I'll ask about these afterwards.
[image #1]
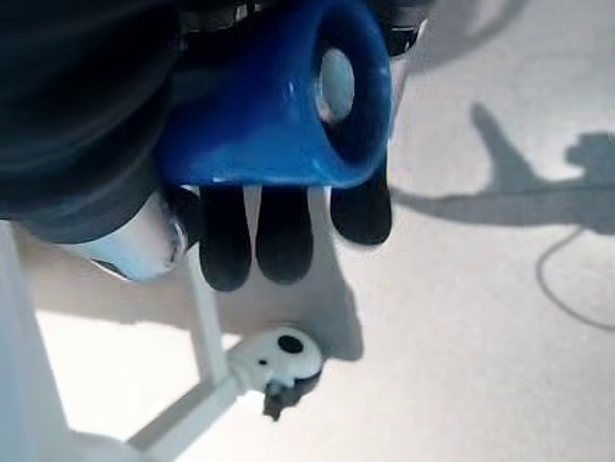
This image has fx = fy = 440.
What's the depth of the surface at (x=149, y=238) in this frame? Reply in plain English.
The camera sees the surface at (x=149, y=238) at a depth of 9.1 cm.

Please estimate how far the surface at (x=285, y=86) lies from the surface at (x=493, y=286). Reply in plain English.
In the real scene, the surface at (x=285, y=86) and the surface at (x=493, y=286) are separated by 56.4 cm, point to point.

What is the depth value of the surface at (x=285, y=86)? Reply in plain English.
Seen from the camera, the surface at (x=285, y=86) lies at a depth of 6.7 cm.

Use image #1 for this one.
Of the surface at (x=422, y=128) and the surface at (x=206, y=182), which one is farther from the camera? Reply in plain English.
Ranking the surface at (x=206, y=182) and the surface at (x=422, y=128) by depth, the farther comes out as the surface at (x=422, y=128).

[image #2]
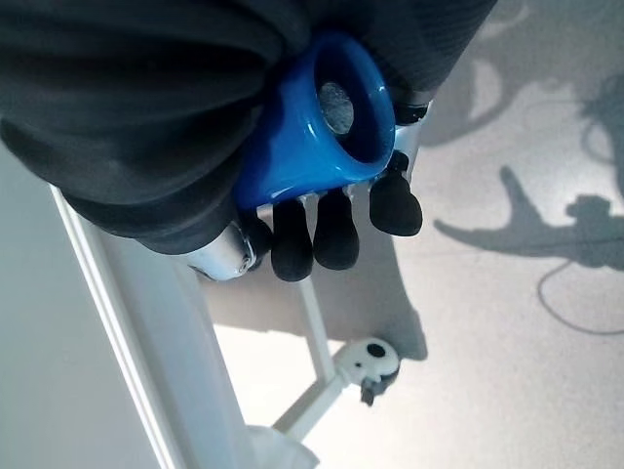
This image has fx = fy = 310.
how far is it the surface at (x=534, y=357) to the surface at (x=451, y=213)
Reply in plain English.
A string stretched from the surface at (x=534, y=357) to the surface at (x=451, y=213) would measure 28.8 cm.

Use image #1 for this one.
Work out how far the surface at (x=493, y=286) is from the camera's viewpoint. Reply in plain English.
The surface at (x=493, y=286) has a depth from the camera of 57.8 cm.

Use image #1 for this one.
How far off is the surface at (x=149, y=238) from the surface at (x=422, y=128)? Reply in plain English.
The vector from the surface at (x=422, y=128) to the surface at (x=149, y=238) has a length of 51.4 cm.

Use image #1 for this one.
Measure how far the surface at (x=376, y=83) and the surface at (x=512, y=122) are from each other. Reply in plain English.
Going straight from the surface at (x=376, y=83) to the surface at (x=512, y=122) covers 50.3 cm.

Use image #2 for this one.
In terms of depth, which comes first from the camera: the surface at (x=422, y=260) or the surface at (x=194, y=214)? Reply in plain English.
Between the surface at (x=422, y=260) and the surface at (x=194, y=214), the lens is nearest to the surface at (x=194, y=214).

